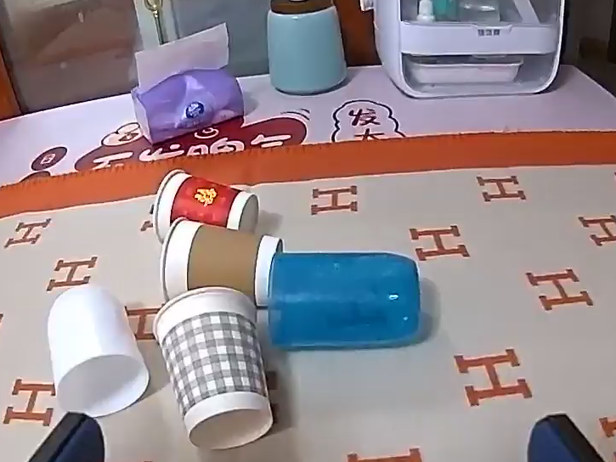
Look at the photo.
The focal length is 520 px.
Reading across the image the way English is read, which one comes later, the blue translucent cup located at (325,301) or the white cup located at (99,371)?

the blue translucent cup

Is the x-value of the brown paper cup located at (203,256) larger than that of the white cup located at (99,371) in the image?

yes

Working right-to-left across the frame, which of the blue translucent cup located at (325,301) and the brown paper cup located at (203,256) gets handled last, the brown paper cup located at (203,256) or the blue translucent cup located at (325,301)?

the brown paper cup

